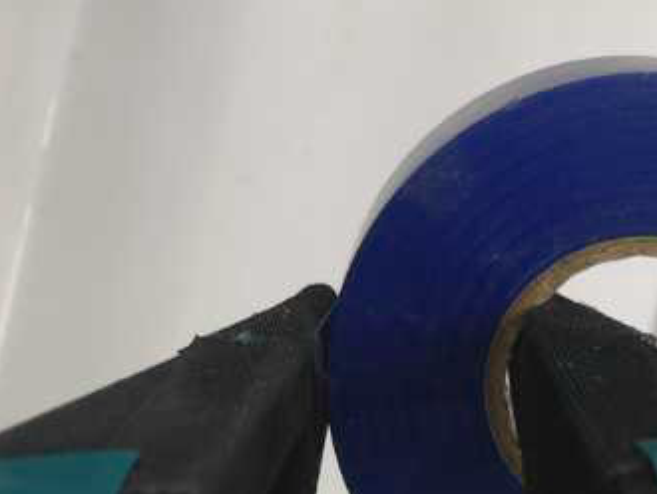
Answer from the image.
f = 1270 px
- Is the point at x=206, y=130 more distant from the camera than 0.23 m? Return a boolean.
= true
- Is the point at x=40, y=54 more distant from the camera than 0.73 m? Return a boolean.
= false
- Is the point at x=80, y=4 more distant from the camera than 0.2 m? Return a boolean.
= true
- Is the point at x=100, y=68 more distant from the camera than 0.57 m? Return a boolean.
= false
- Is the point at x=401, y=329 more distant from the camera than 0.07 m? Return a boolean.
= true
